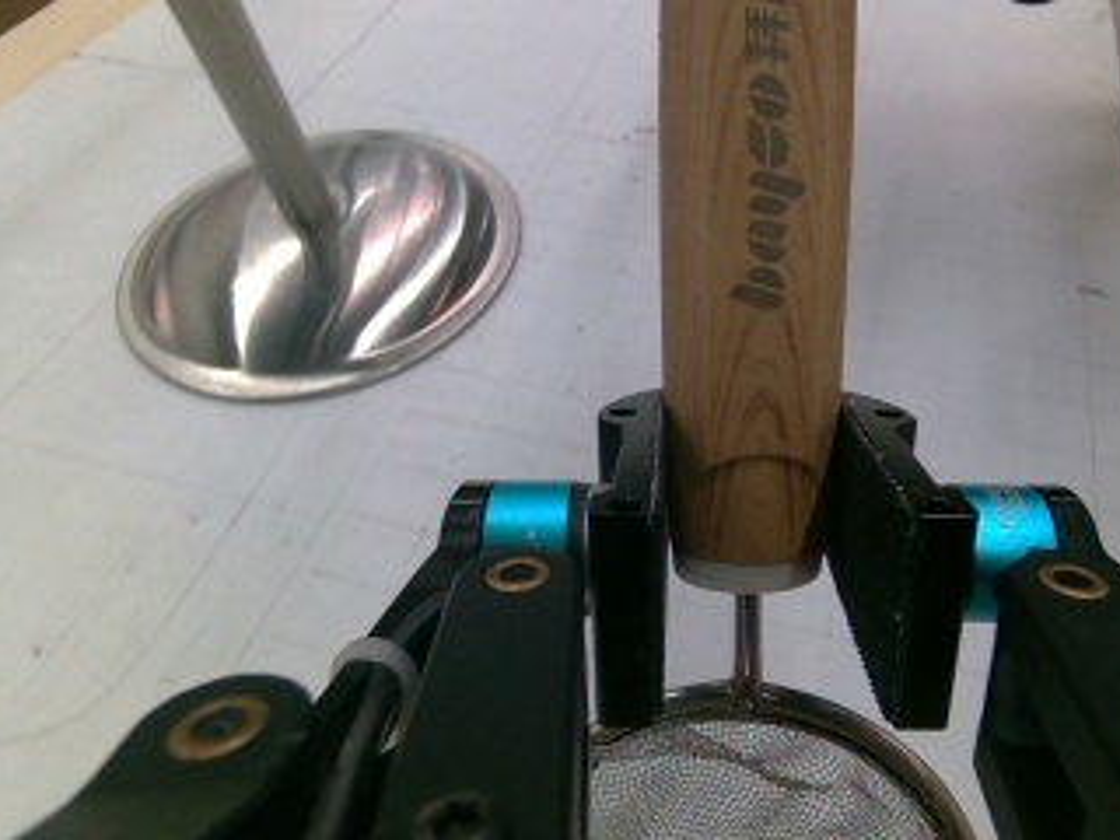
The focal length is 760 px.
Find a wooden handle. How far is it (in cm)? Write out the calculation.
Location: (754, 54)
Endpoints: (663, 295), (841, 295)
Size in the image = 841 - 663 = 178 px
Real size ≈ 2.0 cm
Distance = focal length × real size / size in the image = 760 × 2.0 / 178 = 8.5 cm
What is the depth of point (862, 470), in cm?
8.1
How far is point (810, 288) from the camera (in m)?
0.081
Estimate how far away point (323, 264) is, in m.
0.276
